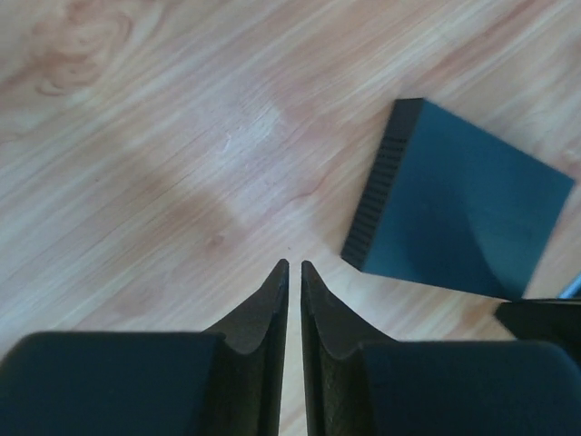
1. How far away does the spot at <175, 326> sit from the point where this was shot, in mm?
about 192 mm
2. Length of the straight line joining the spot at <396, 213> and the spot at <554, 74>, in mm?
about 172 mm
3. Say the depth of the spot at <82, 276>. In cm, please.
about 16.5 cm
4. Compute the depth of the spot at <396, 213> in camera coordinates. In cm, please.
about 19.5 cm
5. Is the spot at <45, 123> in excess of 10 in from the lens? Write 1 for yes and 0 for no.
0
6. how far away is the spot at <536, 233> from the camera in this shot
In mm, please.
about 252 mm
